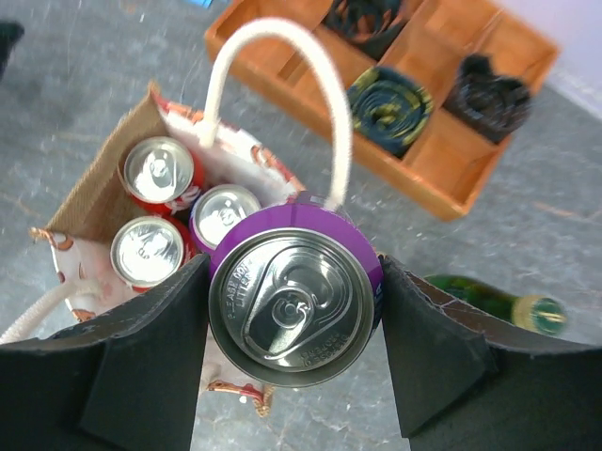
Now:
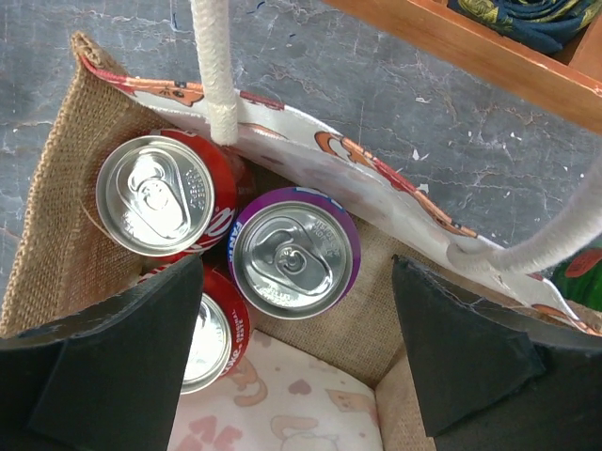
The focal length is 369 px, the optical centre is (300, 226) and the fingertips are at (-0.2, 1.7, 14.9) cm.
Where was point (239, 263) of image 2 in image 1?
[197, 218]
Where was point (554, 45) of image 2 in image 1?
[394, 149]
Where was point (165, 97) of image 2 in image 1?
[182, 117]
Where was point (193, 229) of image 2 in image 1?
[175, 193]
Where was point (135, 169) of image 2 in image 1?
[152, 154]
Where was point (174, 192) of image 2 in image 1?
[170, 171]
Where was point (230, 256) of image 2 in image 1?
[193, 213]
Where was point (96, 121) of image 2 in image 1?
[143, 123]
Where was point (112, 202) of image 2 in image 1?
[132, 169]
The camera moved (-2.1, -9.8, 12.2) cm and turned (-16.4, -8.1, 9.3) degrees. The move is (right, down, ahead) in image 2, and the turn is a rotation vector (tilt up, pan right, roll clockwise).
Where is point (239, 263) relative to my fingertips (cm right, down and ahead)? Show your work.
Same point in image 1: (197, 218)
Lens distortion: small
Without the rotation = (197, 218) rotated by (16.4, 8.1, -9.3) degrees = (240, 124)
Shift in y = 124 − 263 = -139 px
Pixels from centre = 124 − 226 = -102 px
Depth = (focal length × move down − pixels from centre × move ahead) / shift = (369 × (-9.8) − (-102) × 12.2) / (-139) = (-3616.2 − (-1244.4)) / (-139) = -2371.8 / (-139) = 17.1 cm
Right of the camera = (x − centre x) × depth / focal length = (239 − 300) × 17.1 / 369 = -2.8 cm
Down from the camera = (y − centre y) × depth / focal length = (263 − 226) × 17.1 / 369 = 1.7 cm
From the fingertips = (right, down, depth) − fingertips = (-2.8, 1.7, 17.1) − (-0.2, 1.7, 14.9) = (-2.6, 0.0, 2.2) cm
Would closing now pinch that exact spot? maybe
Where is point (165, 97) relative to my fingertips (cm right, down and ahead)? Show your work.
Same point in image 1: (182, 117)
Lens distortion: small
Without the rotation = (182, 117) rotated by (16.4, 8.1, -9.3) degrees = (200, 15)
Shift in y = 15 − 97 = -82 px
Pixels from centre = 15 − 226 = -211 px
Depth = (focal length × move down − pixels from centre × move ahead) / shift = (369 × (-9.8) − (-211) × 12.2) / (-82) = (-3616.2 − (-2574.2)) / (-82) = -1042 / (-82) = 12.7 cm
Right of the camera = (x − centre x) × depth / focal length = (165 − 300) × 12.7 / 369 = -4.6 cm
Down from the camera = (y − centre y) × depth / focal length = (97 − 226) × 12.7 / 369 = -4.4 cm
From the fingertips = (right, down, depth) − fingertips = (-4.6, -4.4, 12.7) − (-0.2, 1.7, 14.9) = (-4.4, -6.1, -2.2) cm
Would closing now pinch that exact spot? no
